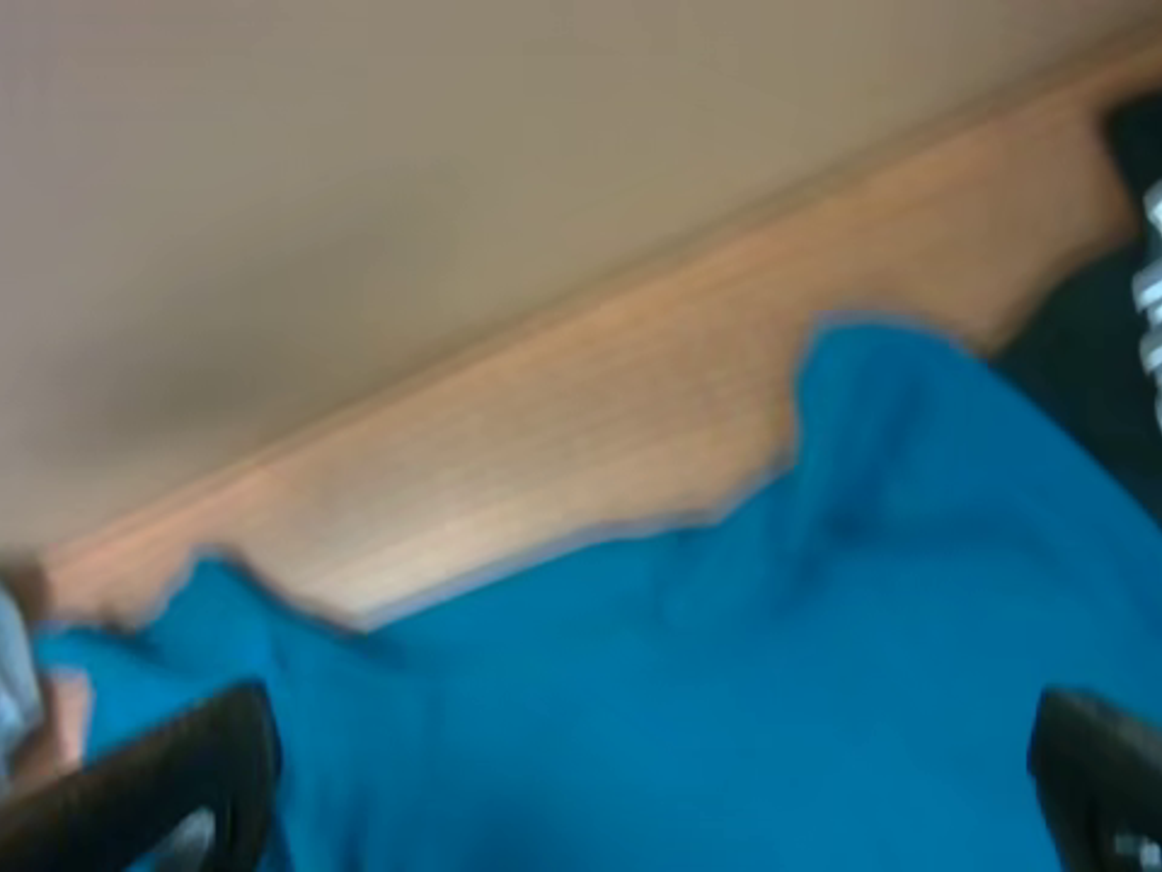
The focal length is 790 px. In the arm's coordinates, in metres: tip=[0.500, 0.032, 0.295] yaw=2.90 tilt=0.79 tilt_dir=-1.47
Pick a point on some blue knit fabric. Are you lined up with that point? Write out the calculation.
Blue knit fabric: at (729, 693)
Going straight down, the gripper lands at: (877, 692)
Gap right in the image ≈ -0.073 m
Gap up in the image ≈ -0.001 m
Image right, in the arm's axes = (cos(yaw), sin(yaw)) = (cos(2.90), sin(2.90)) = (-0.971, 0.239)
Image up, in the arm's axes = (-sin(yaw), cos(yaw)) = (-0.239, -0.971)
Move = gap right × image right + gap up × image up = -0.073 × (-0.971, 0.239) + (-0.001) × (-0.239, -0.971) = (0.071, -0.016) m
Goal = tip + move = (0.500, 0.032) + (0.071, -0.016) = (0.571, 0.016) m
Length of the move = √(0.071² + (-0.016)²) = 0.073 m
Lined up (within 0.02 m)? 0.073 ≥ 0.02, so no
